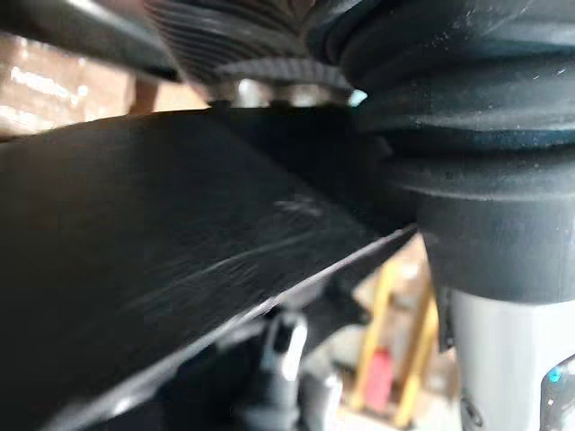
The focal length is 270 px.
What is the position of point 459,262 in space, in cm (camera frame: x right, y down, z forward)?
(4.7, 1.1, 7.8)

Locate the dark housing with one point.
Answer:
(135, 224)

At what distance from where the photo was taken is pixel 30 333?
6.3 centimetres

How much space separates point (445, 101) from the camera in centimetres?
5.6

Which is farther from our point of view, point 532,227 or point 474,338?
point 474,338

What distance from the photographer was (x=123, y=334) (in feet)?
0.214

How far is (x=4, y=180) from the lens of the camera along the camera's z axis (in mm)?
82

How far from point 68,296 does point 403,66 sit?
9.9 centimetres

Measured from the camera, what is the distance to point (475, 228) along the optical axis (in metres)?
0.070

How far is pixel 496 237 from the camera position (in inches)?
2.66

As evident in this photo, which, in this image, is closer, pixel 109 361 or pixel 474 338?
pixel 109 361

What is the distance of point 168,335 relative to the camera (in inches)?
2.63

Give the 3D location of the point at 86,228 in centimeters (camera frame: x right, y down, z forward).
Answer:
(-6.3, 0.1, 8.2)

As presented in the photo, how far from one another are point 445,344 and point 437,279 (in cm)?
4.5

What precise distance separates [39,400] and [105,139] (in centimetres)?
7.5

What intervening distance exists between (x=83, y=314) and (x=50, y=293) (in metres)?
0.011

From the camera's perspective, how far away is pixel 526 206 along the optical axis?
6.1 cm
